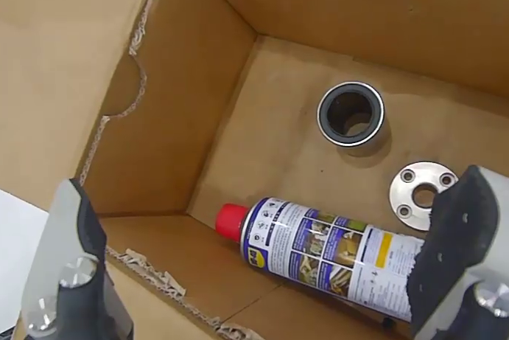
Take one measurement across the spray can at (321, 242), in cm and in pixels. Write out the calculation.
True span ≈ 6.0 cm
Edge pixels: (308, 287), (329, 215)
Span in the image = sqrt((329 - 308)^2 + (287 - 215)^2) = 75 px
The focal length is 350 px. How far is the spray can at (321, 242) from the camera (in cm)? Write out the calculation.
Distance from the camera = focal length * true span / span in the image = 350 * 6.0 / 75 = 28.0 cm
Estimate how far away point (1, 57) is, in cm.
26.6
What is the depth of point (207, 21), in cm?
31.3
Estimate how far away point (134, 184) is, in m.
0.312
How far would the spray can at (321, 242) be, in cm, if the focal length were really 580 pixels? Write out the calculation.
Distance from the camera = focal length * true span / span in the image = 580 * 6.0 / 75 = 46.4 cm
